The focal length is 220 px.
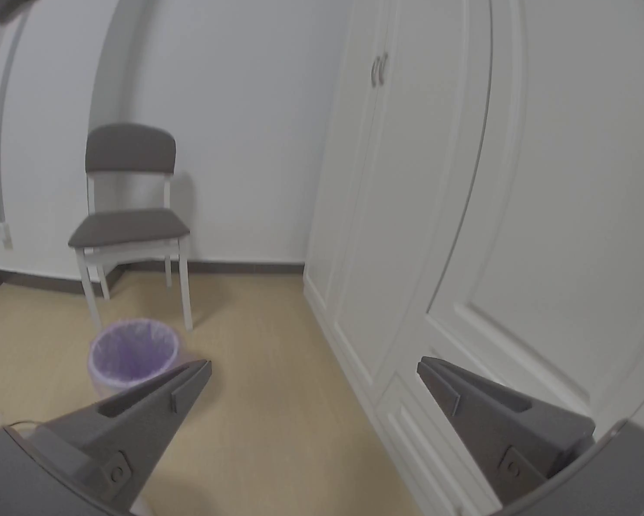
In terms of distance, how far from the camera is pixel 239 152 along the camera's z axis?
105.0 cm

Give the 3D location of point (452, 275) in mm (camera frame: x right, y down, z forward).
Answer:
(247, 34, 393)

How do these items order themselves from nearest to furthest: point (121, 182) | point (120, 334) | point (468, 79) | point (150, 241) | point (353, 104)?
point (468, 79) → point (120, 334) → point (150, 241) → point (353, 104) → point (121, 182)

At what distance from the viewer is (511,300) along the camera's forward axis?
286 mm

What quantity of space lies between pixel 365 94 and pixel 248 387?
105.8 cm

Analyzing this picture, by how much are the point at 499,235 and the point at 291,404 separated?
2.329 feet

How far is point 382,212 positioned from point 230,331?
753 mm

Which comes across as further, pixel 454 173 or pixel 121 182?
pixel 121 182

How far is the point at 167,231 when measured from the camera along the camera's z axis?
62.7 centimetres

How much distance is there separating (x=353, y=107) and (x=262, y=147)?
553 mm

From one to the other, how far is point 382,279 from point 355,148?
0.463m

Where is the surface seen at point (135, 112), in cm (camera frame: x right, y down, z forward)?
(-91.8, -71.4, 77.1)

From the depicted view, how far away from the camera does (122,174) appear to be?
0.860m

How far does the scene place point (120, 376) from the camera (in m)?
0.418

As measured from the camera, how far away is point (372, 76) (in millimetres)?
595

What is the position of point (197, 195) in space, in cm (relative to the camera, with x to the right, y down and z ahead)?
(-65.6, -32.8, 106.2)

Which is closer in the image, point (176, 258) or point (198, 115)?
point (198, 115)

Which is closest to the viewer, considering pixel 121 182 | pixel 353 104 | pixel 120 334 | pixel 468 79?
pixel 468 79

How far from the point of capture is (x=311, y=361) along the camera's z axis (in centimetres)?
83.2

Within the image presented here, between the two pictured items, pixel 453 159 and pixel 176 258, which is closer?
pixel 453 159

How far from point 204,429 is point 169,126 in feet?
4.148

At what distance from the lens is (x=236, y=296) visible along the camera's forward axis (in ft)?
3.690

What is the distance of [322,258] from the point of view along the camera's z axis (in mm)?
998
